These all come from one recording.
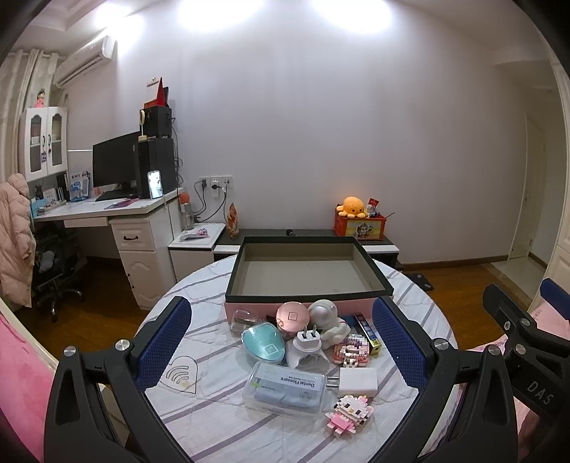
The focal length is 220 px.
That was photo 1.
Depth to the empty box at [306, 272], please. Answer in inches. 19.1 inches
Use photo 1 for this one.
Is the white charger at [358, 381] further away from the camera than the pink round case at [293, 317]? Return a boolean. false
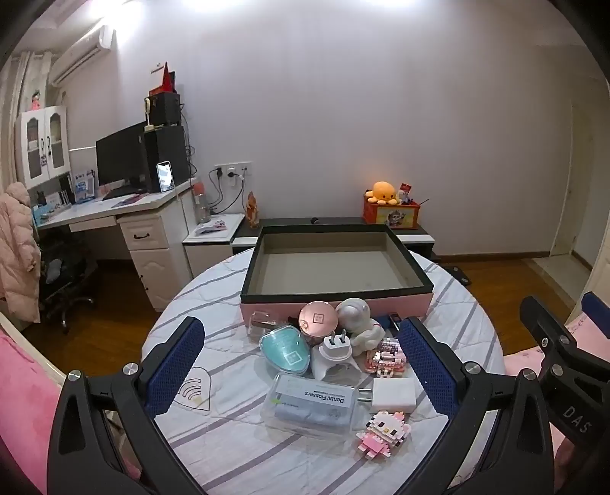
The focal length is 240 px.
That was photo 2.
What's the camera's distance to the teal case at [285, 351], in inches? 10.0 inches
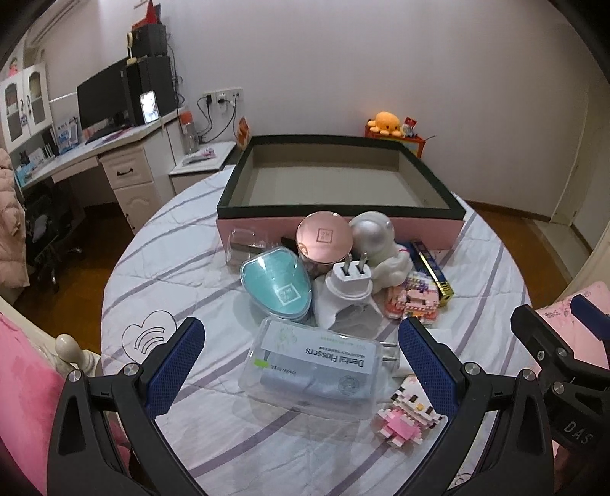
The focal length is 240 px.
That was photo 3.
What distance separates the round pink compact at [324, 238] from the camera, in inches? 7.3 inches
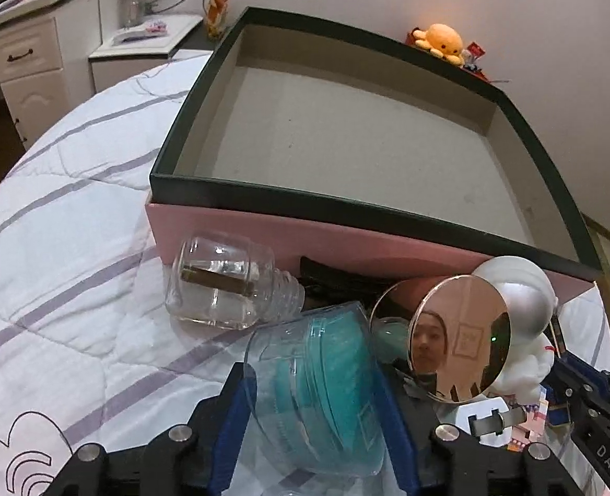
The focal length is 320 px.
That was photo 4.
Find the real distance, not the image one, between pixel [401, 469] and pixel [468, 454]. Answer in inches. 0.7 inches
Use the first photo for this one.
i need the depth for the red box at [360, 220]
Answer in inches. 54.3 inches
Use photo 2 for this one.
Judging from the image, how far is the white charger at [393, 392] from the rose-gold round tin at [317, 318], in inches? 4.9 inches
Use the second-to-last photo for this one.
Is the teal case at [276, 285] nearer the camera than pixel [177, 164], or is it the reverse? the teal case at [276, 285]
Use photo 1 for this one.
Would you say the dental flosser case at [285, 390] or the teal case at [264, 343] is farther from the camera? the teal case
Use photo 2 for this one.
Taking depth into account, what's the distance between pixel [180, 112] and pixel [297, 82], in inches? 29.3 inches
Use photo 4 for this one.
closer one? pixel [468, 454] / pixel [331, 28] pixel [468, 454]
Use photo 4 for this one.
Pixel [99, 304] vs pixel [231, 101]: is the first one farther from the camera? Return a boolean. false
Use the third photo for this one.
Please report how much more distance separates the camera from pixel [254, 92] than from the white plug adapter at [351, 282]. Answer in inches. 37.6 inches
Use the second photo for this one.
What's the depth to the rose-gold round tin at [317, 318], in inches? 10.4 inches
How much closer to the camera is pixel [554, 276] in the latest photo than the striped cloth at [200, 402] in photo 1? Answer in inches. 1.6 inches
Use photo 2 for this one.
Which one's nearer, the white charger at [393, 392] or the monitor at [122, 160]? the white charger
